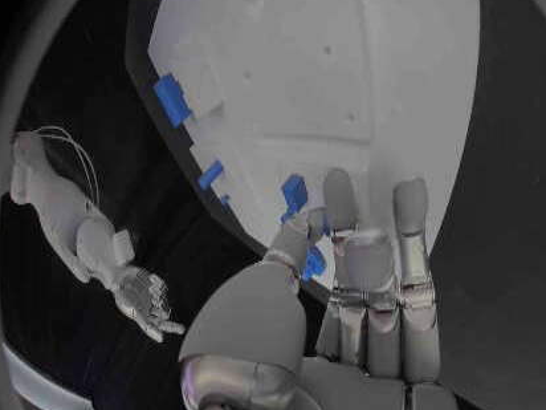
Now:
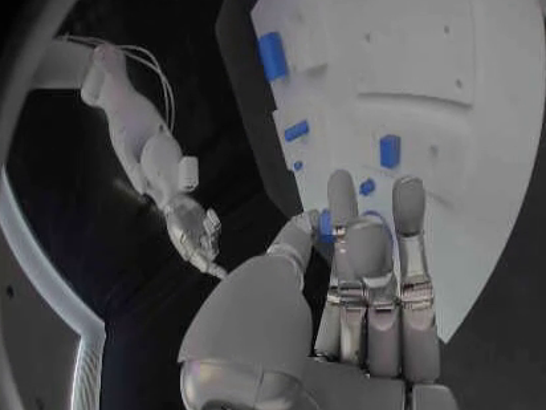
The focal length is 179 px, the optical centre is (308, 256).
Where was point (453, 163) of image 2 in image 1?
[364, 199]
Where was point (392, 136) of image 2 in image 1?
[297, 175]
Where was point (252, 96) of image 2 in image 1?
[172, 133]
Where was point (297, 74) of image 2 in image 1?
[199, 115]
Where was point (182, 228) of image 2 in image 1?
[131, 305]
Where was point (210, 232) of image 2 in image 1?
[157, 296]
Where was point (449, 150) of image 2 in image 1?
[358, 186]
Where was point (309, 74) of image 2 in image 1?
[210, 114]
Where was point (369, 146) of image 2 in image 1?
[280, 184]
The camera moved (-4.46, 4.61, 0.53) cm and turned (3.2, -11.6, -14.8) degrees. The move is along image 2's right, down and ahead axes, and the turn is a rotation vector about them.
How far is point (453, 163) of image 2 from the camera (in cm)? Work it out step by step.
Same point in image 1: (364, 199)
Lens distortion: too large to triangulate
Depth ≈ 10.4 cm
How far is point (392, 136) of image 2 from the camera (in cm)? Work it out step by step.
Same point in image 1: (297, 175)
Lens distortion: too large to triangulate
Depth ≈ 13.7 cm
